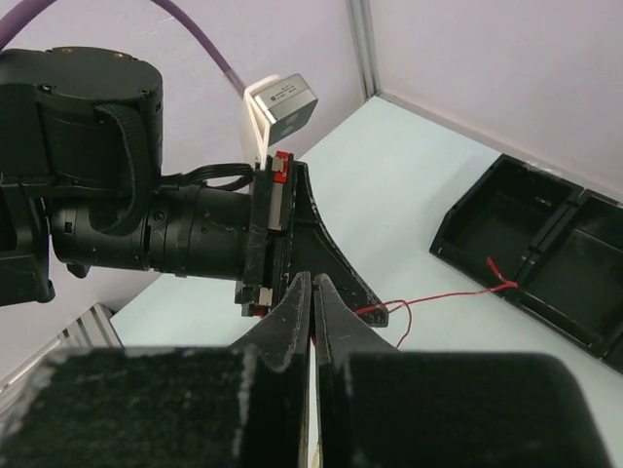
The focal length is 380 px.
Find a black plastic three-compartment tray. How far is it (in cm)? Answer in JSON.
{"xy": [550, 233], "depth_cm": 48.5}
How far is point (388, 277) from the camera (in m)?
0.597
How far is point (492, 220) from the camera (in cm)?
59.9
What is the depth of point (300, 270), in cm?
24.7
